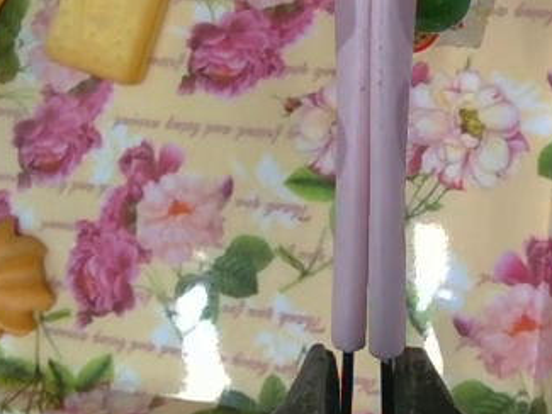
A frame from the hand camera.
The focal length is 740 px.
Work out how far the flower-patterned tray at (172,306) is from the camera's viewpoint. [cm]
25.4 centimeters
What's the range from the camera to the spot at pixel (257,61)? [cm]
24.8 centimeters
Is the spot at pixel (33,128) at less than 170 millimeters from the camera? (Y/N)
N
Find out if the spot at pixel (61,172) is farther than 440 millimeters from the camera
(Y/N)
N
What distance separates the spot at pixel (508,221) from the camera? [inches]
8.5 inches
